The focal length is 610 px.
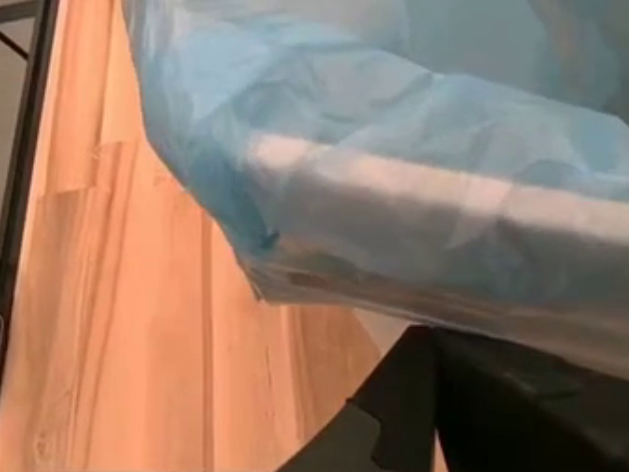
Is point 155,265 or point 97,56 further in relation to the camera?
point 97,56

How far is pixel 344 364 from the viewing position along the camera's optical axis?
36.0cm

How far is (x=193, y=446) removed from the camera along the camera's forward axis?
358 millimetres

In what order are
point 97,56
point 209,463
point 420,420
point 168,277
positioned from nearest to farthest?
point 420,420, point 209,463, point 168,277, point 97,56

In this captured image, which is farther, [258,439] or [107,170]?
[107,170]

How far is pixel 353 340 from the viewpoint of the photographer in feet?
1.20

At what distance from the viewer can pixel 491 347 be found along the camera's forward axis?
87 mm

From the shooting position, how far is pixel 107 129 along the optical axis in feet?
1.58

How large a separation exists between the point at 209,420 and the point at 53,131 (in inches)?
10.71

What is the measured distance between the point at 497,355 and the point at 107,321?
36.2 centimetres

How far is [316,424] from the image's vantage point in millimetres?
348

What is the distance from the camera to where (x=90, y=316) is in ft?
1.35

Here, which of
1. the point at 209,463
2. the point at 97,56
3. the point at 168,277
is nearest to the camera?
the point at 209,463

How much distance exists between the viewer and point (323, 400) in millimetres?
353

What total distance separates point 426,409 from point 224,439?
307 mm

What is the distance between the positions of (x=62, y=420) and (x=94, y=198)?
158 mm

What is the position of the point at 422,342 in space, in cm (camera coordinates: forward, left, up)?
(9.3, -1.7, -1.7)

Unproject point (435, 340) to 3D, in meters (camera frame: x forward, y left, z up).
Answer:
(0.093, -0.019, -0.016)

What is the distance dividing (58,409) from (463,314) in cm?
36.0

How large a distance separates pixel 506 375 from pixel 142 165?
1.386 ft

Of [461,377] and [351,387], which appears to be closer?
[461,377]

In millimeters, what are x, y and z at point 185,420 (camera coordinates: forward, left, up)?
(366, 76, -110)

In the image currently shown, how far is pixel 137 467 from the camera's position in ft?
1.18
